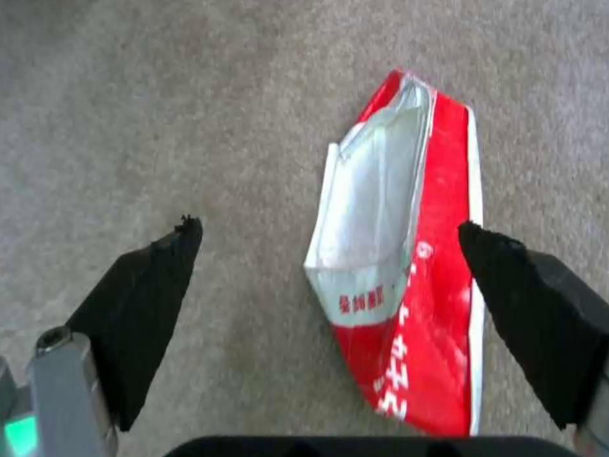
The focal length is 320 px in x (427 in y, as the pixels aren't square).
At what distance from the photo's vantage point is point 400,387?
154 millimetres

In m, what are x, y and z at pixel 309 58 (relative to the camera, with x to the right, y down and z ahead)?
(0.003, -0.092, 0.227)

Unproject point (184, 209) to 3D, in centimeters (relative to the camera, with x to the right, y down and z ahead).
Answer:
(-7.4, -0.9, 19.4)

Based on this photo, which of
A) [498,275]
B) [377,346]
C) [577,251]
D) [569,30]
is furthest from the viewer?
[569,30]

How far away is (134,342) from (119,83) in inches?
7.38

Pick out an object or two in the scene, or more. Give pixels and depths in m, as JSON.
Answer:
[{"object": "red-and-white wrapper", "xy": [400, 283], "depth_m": 0.155}]

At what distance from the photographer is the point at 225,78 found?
0.22 metres

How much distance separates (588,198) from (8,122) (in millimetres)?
380

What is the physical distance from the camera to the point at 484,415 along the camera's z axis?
16.7cm

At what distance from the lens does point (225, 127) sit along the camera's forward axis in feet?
0.69

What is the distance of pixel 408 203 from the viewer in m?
0.16

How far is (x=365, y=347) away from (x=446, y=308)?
0.157ft

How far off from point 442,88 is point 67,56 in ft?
0.87

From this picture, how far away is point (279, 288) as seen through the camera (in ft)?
0.60

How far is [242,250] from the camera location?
0.19 metres

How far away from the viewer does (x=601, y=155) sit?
211 mm

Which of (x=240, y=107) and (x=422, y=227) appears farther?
(x=240, y=107)
